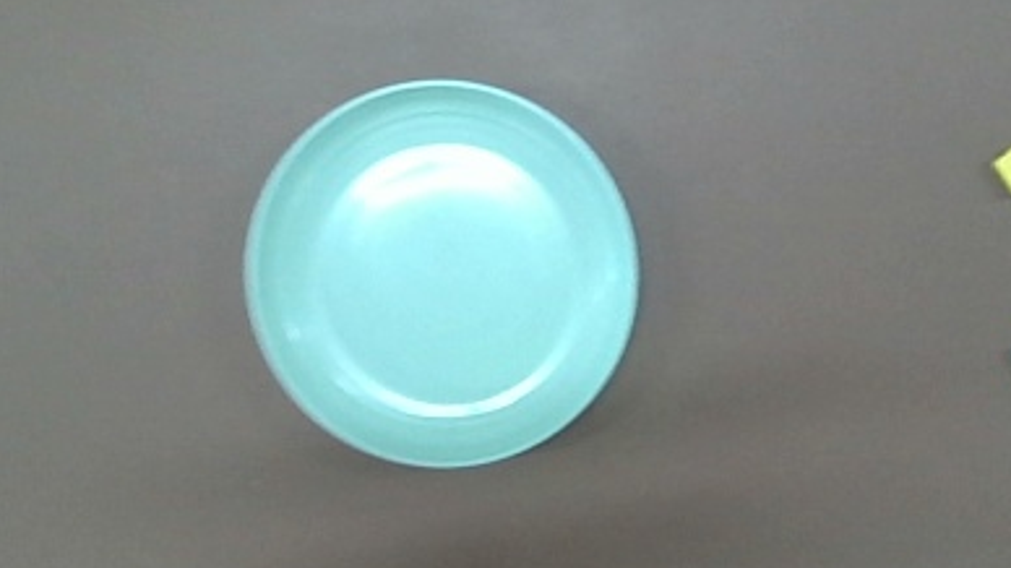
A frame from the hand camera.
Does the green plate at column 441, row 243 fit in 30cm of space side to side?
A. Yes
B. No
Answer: A
